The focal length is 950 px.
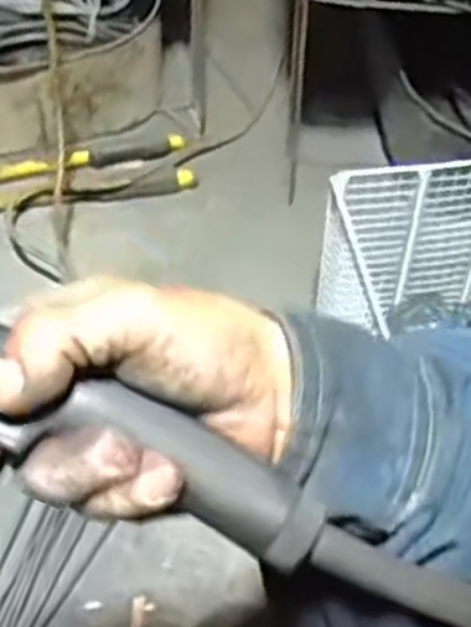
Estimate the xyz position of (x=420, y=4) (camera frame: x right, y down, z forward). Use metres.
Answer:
(0.175, -0.289, 0.900)

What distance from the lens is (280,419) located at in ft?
1.06

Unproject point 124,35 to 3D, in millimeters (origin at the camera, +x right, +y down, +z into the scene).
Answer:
(-120, -302, 1055)

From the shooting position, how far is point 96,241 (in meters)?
1.08

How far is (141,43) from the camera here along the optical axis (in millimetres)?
1071

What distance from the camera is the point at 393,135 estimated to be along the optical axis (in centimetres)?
111.3

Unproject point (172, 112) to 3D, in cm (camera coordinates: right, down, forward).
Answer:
(-7.8, -25.3, 121.2)

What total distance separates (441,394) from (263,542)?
0.293 feet

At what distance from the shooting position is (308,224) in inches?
46.52

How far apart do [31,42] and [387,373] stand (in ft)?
2.60

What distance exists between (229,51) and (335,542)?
3.966 feet

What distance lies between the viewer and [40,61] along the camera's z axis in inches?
41.59

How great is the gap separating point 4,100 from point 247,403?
856 mm

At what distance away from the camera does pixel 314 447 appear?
0.31 metres

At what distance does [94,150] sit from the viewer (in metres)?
1.16

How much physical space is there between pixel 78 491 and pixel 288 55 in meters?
0.90

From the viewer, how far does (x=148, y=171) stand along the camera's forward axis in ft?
3.77
